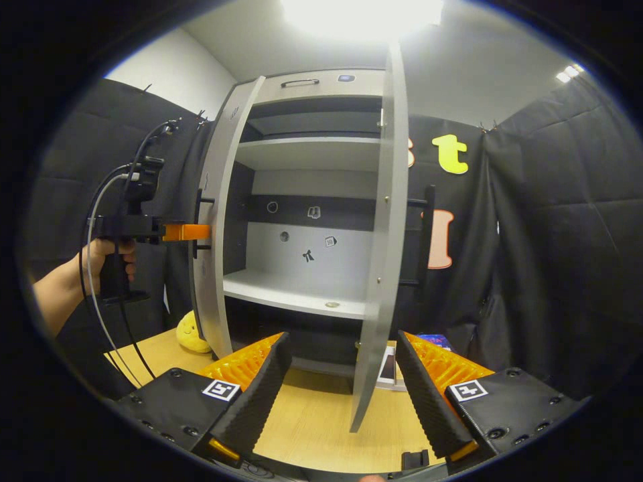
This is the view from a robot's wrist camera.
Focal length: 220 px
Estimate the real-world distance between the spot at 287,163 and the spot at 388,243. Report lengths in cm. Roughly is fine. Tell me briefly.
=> Roughly 55 cm.
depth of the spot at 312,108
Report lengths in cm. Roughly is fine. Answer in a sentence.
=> Its depth is about 50 cm.
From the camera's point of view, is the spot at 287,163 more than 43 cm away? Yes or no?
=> yes
